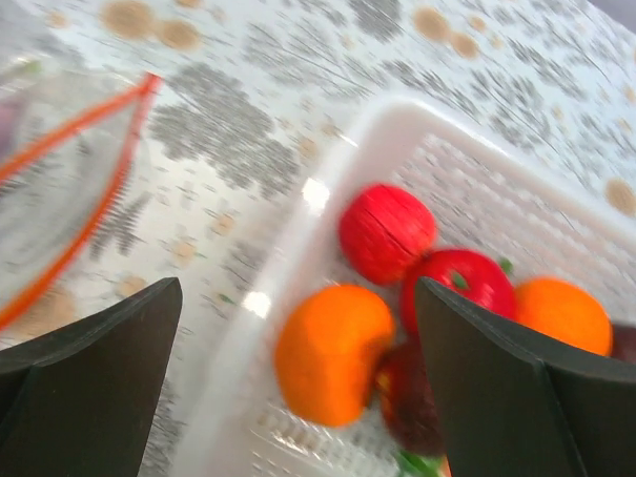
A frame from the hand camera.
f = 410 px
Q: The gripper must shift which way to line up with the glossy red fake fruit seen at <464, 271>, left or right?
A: That's right.
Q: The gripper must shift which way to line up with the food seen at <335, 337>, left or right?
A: That's right.
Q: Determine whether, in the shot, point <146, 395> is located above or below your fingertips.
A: In the shot, point <146, 395> is below the fingertips.
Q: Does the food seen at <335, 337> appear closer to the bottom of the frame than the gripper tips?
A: Yes.
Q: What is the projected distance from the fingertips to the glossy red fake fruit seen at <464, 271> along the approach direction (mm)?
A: Around 69 millimetres forward.
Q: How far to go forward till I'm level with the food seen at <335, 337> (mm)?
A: The food seen at <335, 337>: 28 millimetres.
